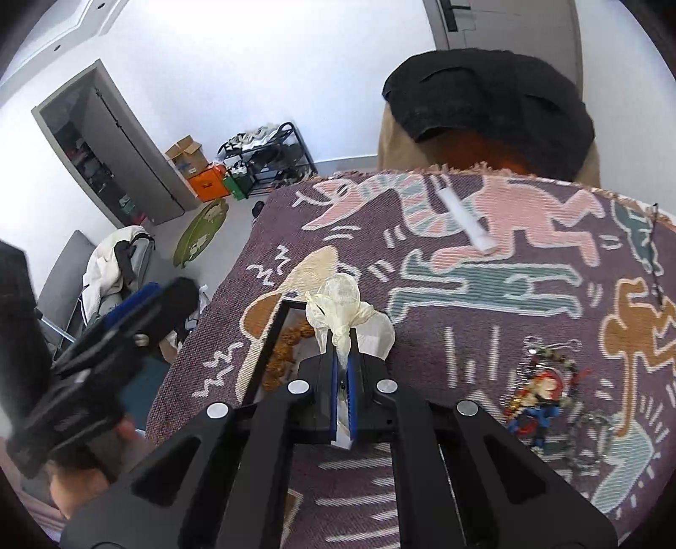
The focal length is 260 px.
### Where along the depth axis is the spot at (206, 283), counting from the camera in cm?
~162.5 centimetres.

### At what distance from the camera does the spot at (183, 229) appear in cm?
~226.7 centimetres.

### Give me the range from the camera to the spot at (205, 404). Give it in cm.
~26.5 centimetres.

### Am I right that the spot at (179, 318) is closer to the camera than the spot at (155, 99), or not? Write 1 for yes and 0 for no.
1

